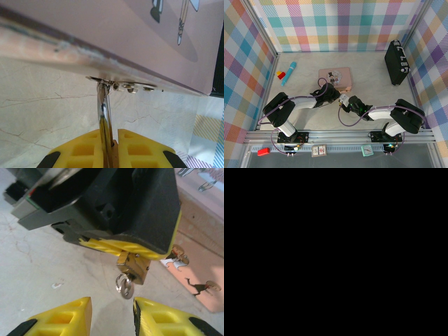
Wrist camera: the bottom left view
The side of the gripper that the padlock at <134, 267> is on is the right.
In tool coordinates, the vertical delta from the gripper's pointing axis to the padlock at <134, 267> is two centimetres up.
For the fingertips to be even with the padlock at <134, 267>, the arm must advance one centimetre.
